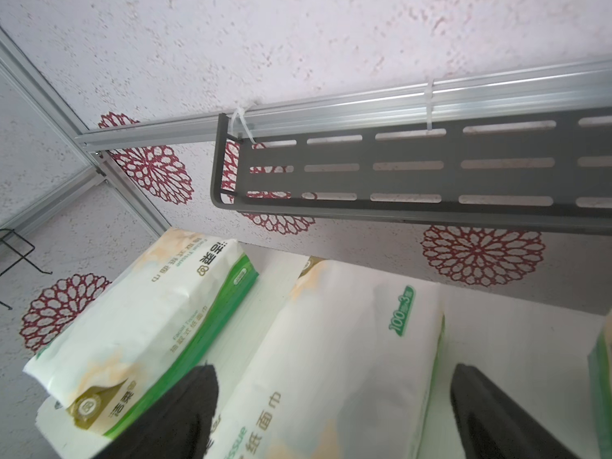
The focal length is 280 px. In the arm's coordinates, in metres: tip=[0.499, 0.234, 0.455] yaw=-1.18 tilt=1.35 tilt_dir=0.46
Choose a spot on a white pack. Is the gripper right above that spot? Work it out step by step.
White pack: at (327, 403)
Spot straight below the gripper: (355, 415)
Offset right in the image ≈ -0.012 m
Offset up in the image ≈ 0.005 m
Image right, in the arm's axes = (cos(yaw), sin(yaw)) = (cos(-1.18), sin(-1.18)) = (0.381, -0.925)
Image up, in the arm's axes = (-sin(yaw), cos(yaw)) = (0.925, 0.381)
Move = offset right × image right + offset up × image up = -0.012 × (0.381, -0.925) + 0.005 × (0.925, 0.381) = (0.000, 0.013) m
Target = tip + move = (0.499, 0.234) + (0.000, 0.013) = (0.499, 0.247) m
Length of the move = √(0.000² + 0.013²) = 0.013 m
Lined up (within 0.02 m)? 0.013 < 0.02, so yes
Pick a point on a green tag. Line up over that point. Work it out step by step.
Green tag: at (398, 321)
Spot straight below the gripper: (355, 415)
Offset right in the image ≈ 0.025 m
Offset up in the image ≈ 0.036 m
Image right, in the arm's axes = (cos(yaw), sin(yaw)) = (cos(-1.18), sin(-1.18)) = (0.381, -0.925)
Image up, in the arm's axes = (-sin(yaw), cos(yaw)) = (0.925, 0.381)
Move = offset right × image right + offset up × image up = 0.025 × (0.381, -0.925) + 0.036 × (0.925, 0.381) = (0.043, -0.009) m
Target = tip + move = (0.499, 0.234) + (0.043, -0.009) = (0.542, 0.225) m
Length of the move = √(0.043² + (-0.009)²) = 0.044 m
Already lined up (within 0.02 m)? 0.044 ≥ 0.02, so no
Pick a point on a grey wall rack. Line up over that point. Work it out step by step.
Grey wall rack: at (608, 171)
Spot straight below the gripper: (355, 415)
Offset right in the image ≈ 0.211 m
Offset up in the image ≈ 0.160 m
Image right, in the arm's axes = (cos(yaw), sin(yaw)) = (cos(-1.18), sin(-1.18)) = (0.381, -0.925)
Image up, in the arm's axes = (-sin(yaw), cos(yaw)) = (0.925, 0.381)
Move = offset right × image right + offset up × image up = 0.211 × (0.381, -0.925) + 0.160 × (0.925, 0.381) = (0.228, -0.134) m
Target = tip + move = (0.499, 0.234) + (0.228, -0.134) = (0.727, 0.100) m
Length of the move = √(0.228² + (-0.134)²) = 0.264 m
Already lined up (within 0.02 m)? 0.264 ≥ 0.02, so no
